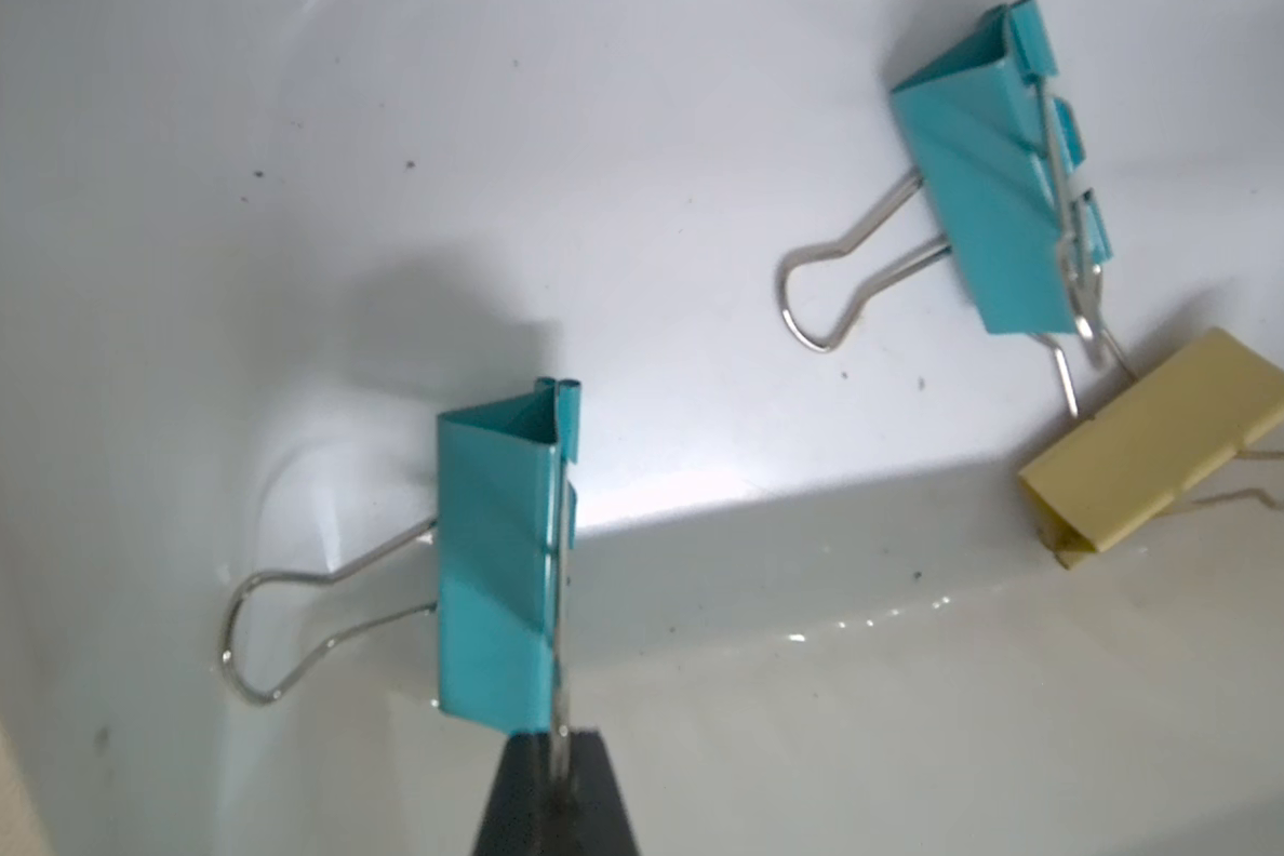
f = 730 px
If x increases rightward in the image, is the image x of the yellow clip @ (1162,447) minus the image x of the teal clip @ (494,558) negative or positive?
Positive

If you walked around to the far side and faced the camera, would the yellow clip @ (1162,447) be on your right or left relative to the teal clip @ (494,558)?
Left

